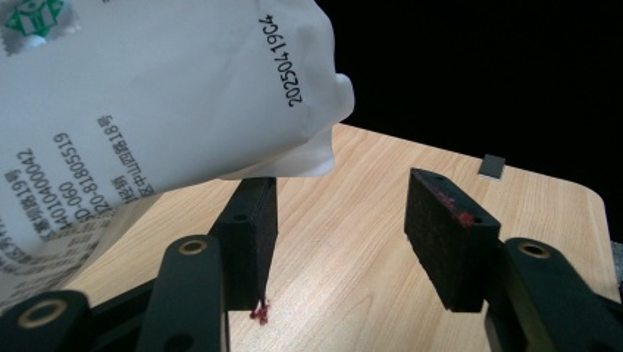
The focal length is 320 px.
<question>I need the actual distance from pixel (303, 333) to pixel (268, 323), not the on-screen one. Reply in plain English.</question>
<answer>Pixel (303, 333) and pixel (268, 323) are 2.2 centimetres apart.</answer>
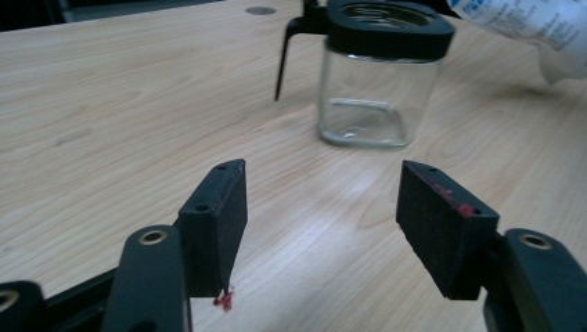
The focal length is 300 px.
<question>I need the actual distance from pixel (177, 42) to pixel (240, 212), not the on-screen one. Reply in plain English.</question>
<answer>Pixel (177, 42) and pixel (240, 212) are 33.7 centimetres apart.</answer>
